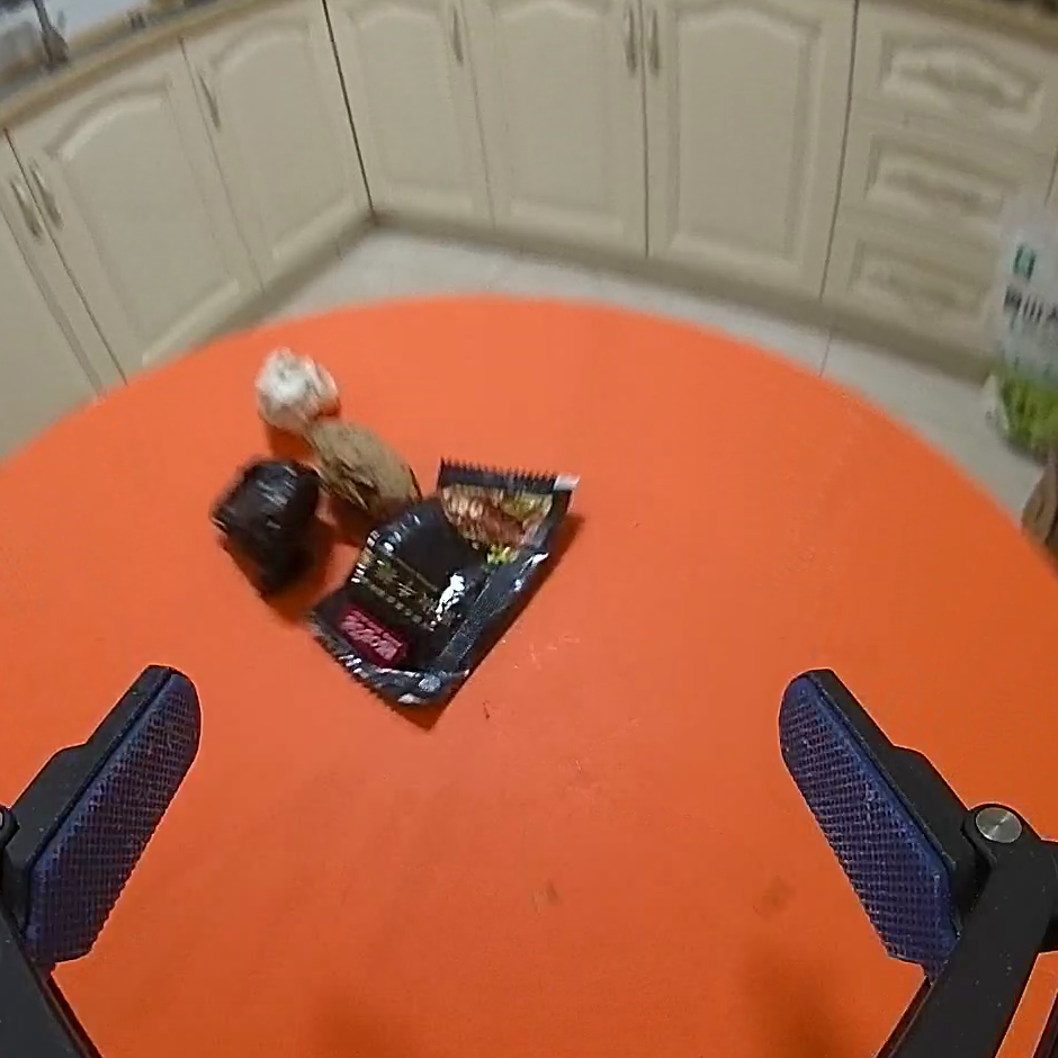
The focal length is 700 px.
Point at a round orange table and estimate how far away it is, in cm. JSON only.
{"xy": [606, 880], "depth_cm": 15.8}
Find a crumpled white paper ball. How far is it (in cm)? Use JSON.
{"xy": [293, 391], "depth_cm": 27.4}
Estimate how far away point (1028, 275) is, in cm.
89.8
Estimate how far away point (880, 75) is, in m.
0.903
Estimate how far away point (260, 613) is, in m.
0.230
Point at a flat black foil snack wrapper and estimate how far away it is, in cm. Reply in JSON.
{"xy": [445, 582], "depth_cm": 21.8}
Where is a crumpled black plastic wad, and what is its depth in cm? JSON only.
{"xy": [270, 520], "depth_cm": 22.2}
